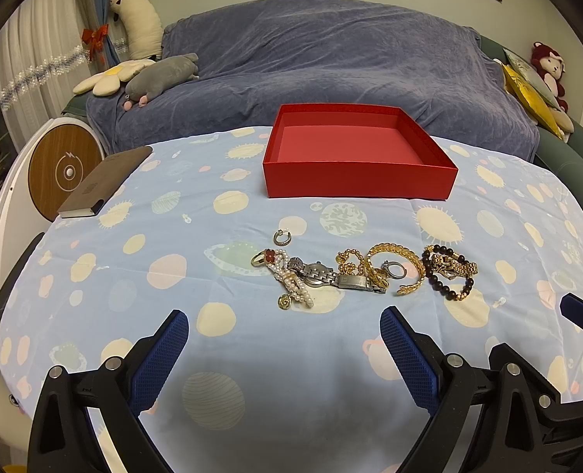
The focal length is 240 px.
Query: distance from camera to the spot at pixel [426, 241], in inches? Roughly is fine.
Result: 9 inches
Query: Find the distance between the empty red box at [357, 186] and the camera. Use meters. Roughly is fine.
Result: 0.27 meters
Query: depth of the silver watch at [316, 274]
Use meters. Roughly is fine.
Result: 0.21 meters
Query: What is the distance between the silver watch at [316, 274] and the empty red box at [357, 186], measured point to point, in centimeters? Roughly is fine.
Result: 12 centimeters
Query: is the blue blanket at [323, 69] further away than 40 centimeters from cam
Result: Yep
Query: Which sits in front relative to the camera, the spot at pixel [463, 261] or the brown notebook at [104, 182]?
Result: The spot at pixel [463, 261]
